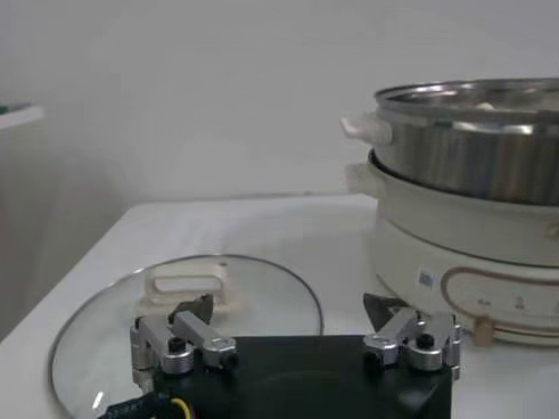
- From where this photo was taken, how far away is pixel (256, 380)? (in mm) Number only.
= 145
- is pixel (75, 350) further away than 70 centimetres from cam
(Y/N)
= N
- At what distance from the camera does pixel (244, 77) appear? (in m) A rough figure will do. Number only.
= 0.67
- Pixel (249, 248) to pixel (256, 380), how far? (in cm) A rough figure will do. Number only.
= 42
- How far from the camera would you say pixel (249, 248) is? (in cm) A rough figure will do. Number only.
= 56
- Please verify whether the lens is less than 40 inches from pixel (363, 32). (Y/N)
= Y
